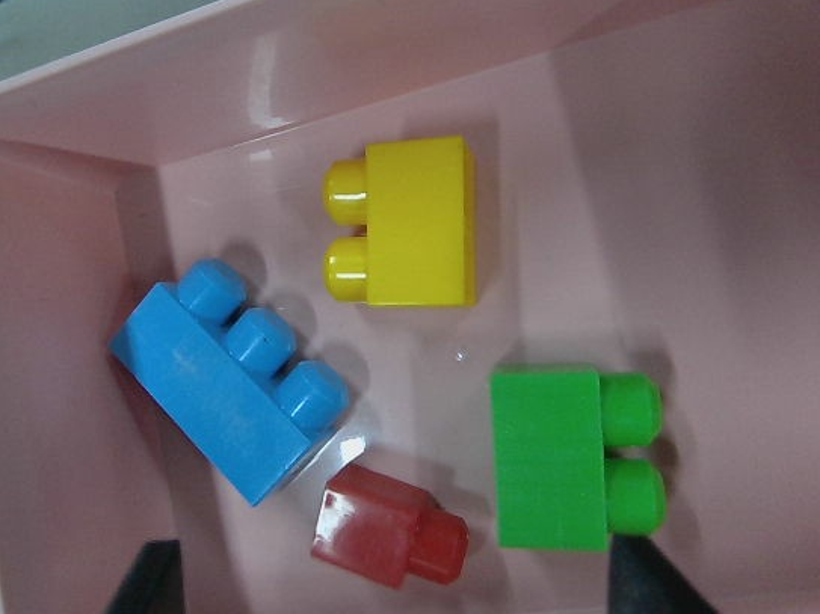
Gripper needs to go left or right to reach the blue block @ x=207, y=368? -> left
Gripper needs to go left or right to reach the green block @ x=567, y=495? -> right
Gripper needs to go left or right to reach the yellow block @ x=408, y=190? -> right
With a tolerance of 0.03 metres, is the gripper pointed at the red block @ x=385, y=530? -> no
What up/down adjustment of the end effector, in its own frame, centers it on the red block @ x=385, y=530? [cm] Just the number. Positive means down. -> 4.1
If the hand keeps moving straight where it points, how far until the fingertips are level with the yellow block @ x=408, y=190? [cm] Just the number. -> 11.2
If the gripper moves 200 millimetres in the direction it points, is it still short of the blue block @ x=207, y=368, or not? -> no
